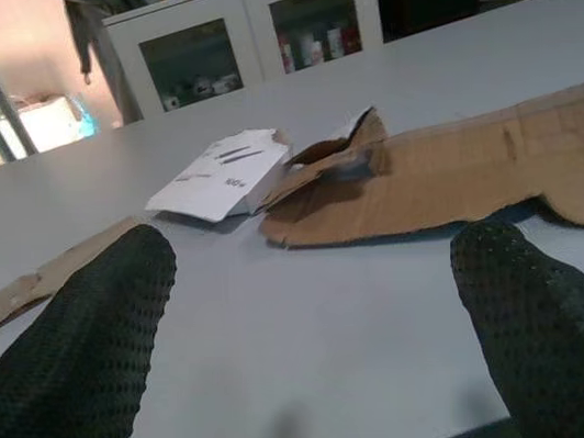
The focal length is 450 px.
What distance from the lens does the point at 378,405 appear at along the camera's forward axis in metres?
0.171

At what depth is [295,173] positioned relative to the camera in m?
0.322

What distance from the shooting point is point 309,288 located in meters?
0.241

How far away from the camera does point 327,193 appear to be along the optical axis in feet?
1.070

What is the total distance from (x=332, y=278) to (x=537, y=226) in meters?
0.112

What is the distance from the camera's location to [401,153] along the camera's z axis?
35.0 cm

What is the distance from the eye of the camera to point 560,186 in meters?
0.258

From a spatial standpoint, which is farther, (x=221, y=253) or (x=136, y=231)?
(x=221, y=253)

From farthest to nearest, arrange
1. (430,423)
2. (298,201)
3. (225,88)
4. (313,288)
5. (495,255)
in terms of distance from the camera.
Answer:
(225,88) → (298,201) → (313,288) → (430,423) → (495,255)

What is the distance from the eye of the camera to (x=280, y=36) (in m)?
1.145

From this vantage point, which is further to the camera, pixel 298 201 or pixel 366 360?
pixel 298 201

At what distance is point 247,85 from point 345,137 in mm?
880

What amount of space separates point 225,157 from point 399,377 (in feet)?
0.820

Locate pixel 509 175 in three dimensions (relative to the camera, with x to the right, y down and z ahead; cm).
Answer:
(13.7, -2.8, 28.3)

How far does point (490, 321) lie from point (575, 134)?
0.897 feet

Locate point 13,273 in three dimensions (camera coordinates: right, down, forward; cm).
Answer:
(-22.5, 4.4, 35.0)

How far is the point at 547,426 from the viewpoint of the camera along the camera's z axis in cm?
7.0

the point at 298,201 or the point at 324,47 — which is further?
the point at 324,47

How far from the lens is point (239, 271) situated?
271mm

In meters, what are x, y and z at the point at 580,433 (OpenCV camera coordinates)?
(0.040, 0.030, 0.062)

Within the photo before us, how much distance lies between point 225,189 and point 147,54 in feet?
2.912

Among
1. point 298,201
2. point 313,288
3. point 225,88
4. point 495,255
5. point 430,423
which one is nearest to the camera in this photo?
point 495,255

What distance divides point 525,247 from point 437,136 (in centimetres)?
28.7
